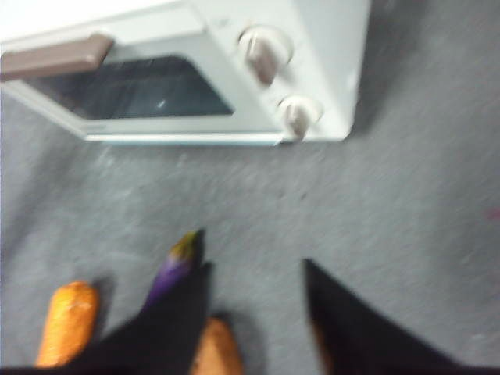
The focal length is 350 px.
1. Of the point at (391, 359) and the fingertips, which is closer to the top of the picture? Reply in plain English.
The fingertips are closer to the top edge than the point at (391, 359).
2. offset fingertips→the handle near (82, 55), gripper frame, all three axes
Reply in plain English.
The fingertips will meet the handle near (82, 55) after a gripper-frame move of 0.124 m left, 0.068 m up and 0.166 m forward.
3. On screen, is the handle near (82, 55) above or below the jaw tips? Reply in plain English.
In the picture, the handle near (82, 55) is above the jaw tips.
